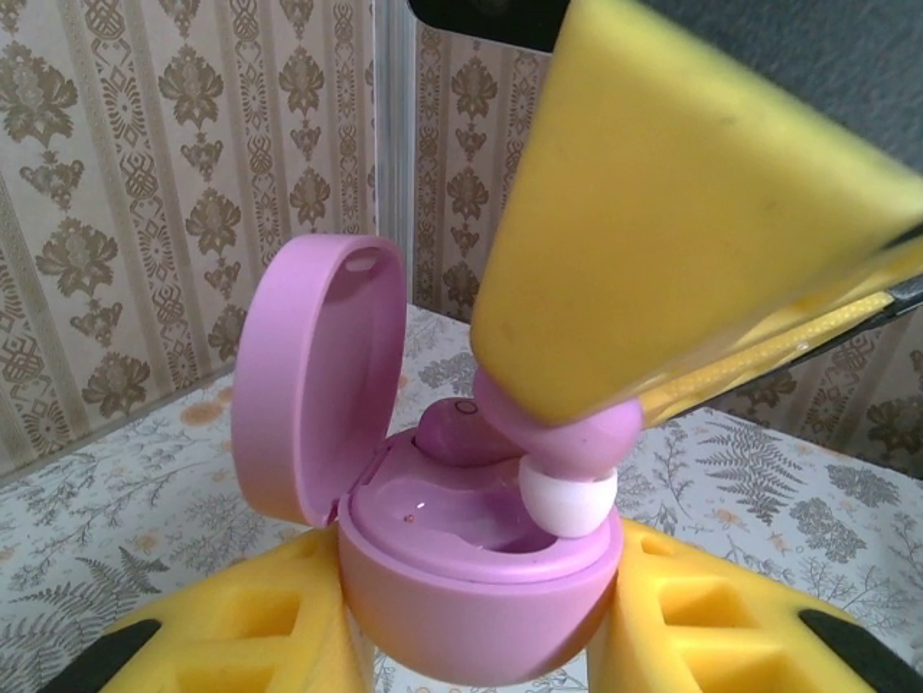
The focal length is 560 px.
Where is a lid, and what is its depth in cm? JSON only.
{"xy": [286, 455], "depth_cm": 6.1}
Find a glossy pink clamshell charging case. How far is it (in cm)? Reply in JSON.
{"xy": [476, 598], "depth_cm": 6.0}
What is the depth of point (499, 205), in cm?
75.8
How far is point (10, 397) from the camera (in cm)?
49.3
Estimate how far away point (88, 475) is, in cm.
48.9
